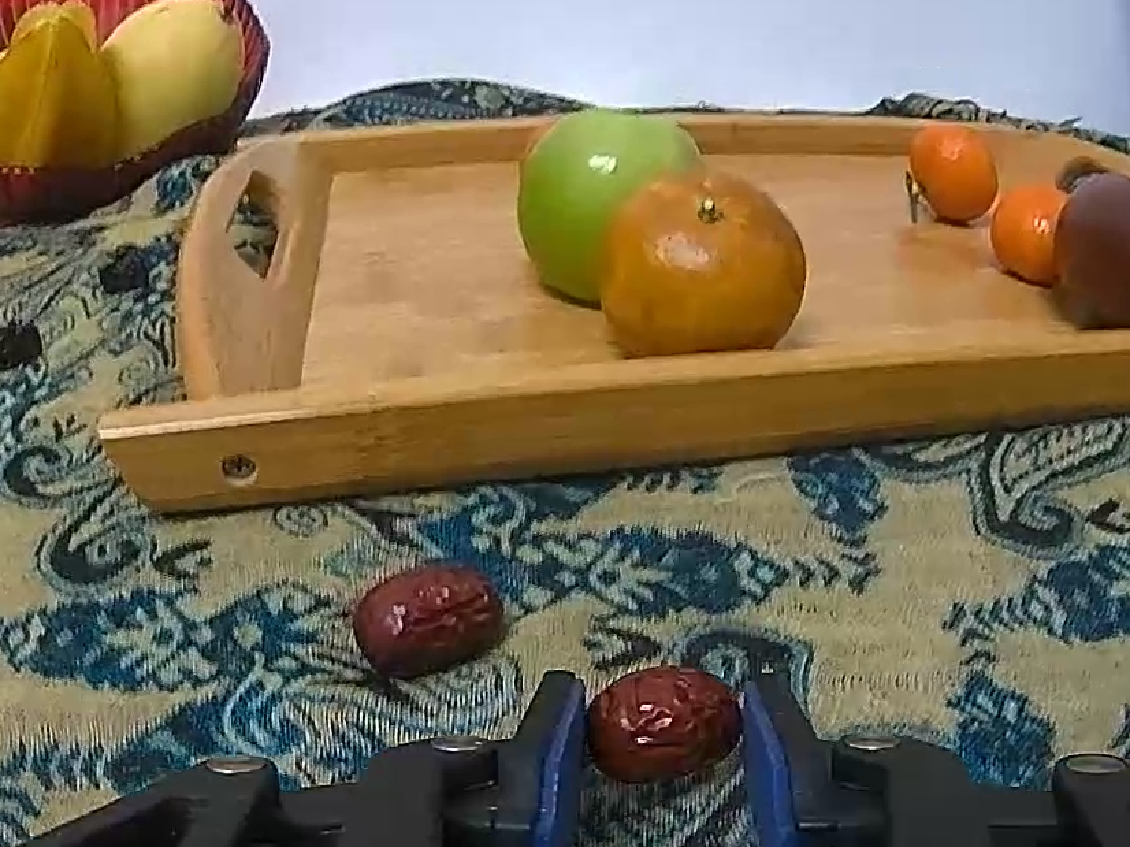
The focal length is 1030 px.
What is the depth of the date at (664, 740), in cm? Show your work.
True size ~ 2.0 cm
Edge pixels: (664, 665), (664, 782)
Apparent size = 782 - 665 = 117 px
Depth = focal length * true size / apparent size = 1030 * 2.0 / 117 = 17.6 cm
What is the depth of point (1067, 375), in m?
0.267
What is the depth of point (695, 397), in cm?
24.1
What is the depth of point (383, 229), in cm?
36.9
